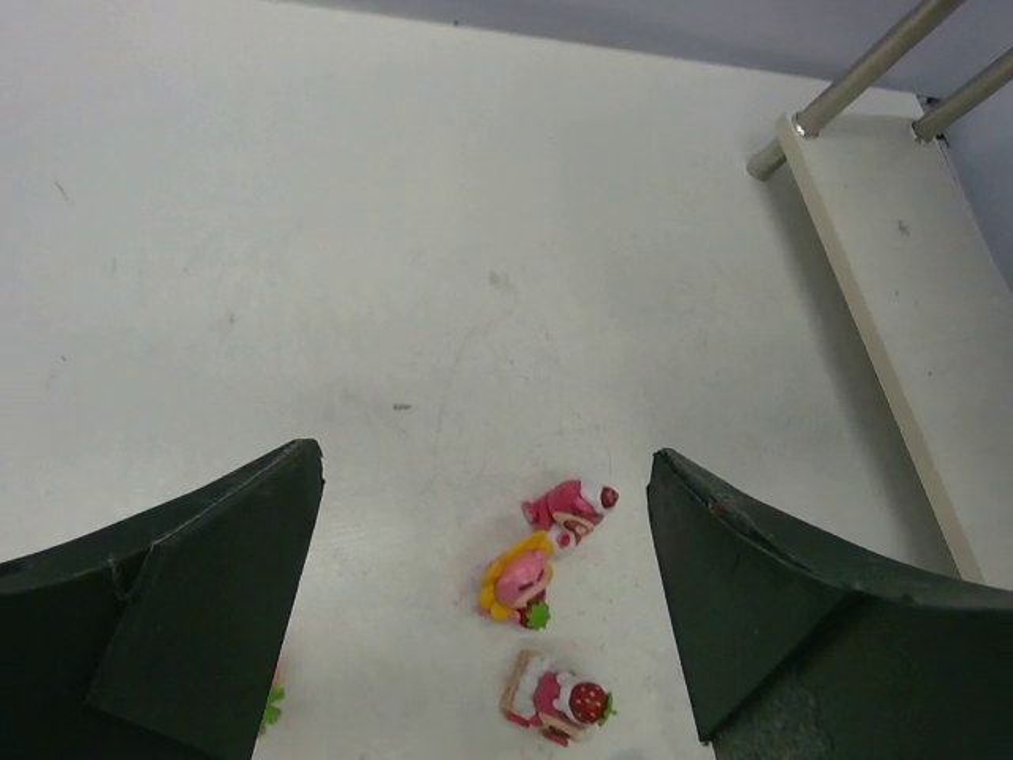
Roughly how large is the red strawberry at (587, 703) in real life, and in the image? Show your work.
Physical span ≈ 2.3 cm
Edges: (569, 703), (611, 703)
Span in the image = 611 - 569 = 42 px
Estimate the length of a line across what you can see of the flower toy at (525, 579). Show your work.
Physical span ≈ 4.0 cm
Edges: (484, 577), (549, 581)
Span in the image = √((549 - 484)² + (581 - 577)²) = 65 px
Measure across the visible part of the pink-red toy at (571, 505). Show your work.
Physical span ≈ 3.6 cm
Edges: (554, 488), (594, 528)
Span in the image = √((594 - 554)² + (528 - 488)²) = 57 px
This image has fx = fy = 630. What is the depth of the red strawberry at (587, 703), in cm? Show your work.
Distance = focal length · physical span / span in the image = 630 · 2.3 / 42 = 34.5 cm
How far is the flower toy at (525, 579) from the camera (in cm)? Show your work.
Distance = focal length · physical span / span in the image = 630 · 4.0 / 65 = 38.8 cm
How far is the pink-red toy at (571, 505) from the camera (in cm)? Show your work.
Distance = focal length · physical span / span in the image = 630 · 3.6 / 57 = 39.8 cm
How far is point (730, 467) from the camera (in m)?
0.493
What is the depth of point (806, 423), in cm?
53.5
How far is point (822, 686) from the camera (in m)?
0.069
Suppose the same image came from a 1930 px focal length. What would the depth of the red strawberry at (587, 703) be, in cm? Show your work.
Distance = focal length · physical span / span in the image = 1930 · 2.3 / 42 = 105.7 cm
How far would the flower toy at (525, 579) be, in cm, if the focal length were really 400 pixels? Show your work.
Distance = focal length · physical span / span in the image = 400 · 4.0 / 65 = 24.6 cm
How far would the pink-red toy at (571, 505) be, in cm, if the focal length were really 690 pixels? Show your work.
Distance = focal length · physical span / span in the image = 690 · 3.6 / 57 = 43.6 cm
